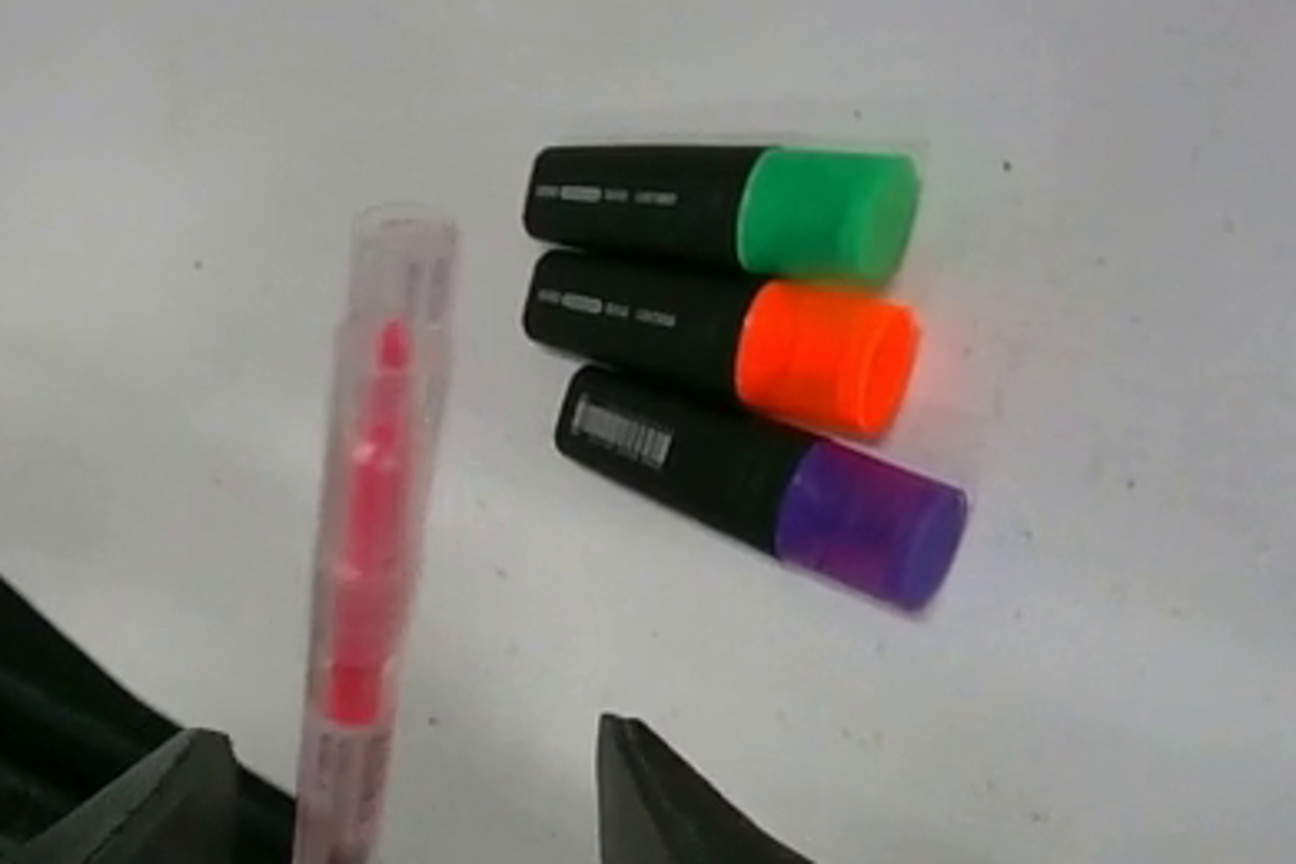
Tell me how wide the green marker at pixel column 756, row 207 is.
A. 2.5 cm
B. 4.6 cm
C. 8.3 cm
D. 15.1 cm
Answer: A
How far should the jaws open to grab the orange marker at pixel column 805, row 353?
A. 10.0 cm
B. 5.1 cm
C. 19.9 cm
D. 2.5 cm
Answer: D
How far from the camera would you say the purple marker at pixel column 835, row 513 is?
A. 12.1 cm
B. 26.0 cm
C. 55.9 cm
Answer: B
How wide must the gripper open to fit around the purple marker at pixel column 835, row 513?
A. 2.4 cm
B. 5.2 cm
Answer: A
